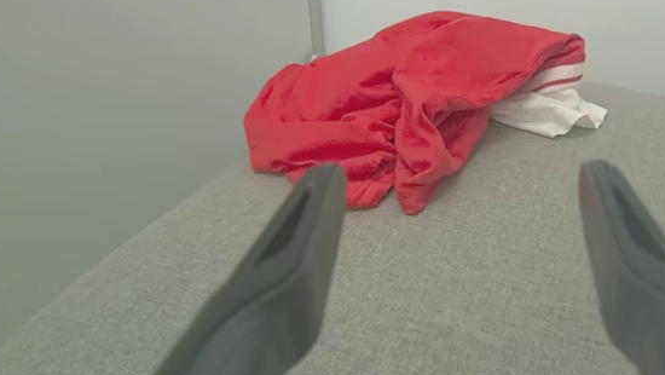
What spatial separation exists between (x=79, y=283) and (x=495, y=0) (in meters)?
0.593

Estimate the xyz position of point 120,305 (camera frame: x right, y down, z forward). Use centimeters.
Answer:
(-11.0, 6.2, 35.9)

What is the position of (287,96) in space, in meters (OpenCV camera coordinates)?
(-0.035, -0.075, 0.500)

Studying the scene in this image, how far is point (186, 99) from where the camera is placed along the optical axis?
77.0cm

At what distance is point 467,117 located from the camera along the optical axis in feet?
1.316

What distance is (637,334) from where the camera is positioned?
75 millimetres

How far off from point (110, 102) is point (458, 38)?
0.419m

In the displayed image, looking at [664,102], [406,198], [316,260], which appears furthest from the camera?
[664,102]

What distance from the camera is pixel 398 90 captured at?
0.398 metres

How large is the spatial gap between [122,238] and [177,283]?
1.372 ft

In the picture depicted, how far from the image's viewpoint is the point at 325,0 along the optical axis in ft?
3.010

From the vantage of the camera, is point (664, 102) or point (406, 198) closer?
point (406, 198)

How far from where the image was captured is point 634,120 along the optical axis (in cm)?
44.1

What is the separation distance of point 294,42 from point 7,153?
1.333 feet

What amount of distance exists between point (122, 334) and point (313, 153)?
0.152 meters

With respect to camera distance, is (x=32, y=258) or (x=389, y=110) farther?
(x=32, y=258)

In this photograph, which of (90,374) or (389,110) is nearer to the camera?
(90,374)

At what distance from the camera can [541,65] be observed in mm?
438

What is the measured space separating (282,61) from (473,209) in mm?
585

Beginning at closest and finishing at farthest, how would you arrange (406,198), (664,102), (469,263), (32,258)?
1. (469,263)
2. (406,198)
3. (664,102)
4. (32,258)

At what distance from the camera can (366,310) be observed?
0.306 metres

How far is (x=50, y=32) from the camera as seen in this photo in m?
0.613

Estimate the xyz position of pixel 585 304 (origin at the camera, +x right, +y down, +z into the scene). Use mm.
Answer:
(124, 60, 281)
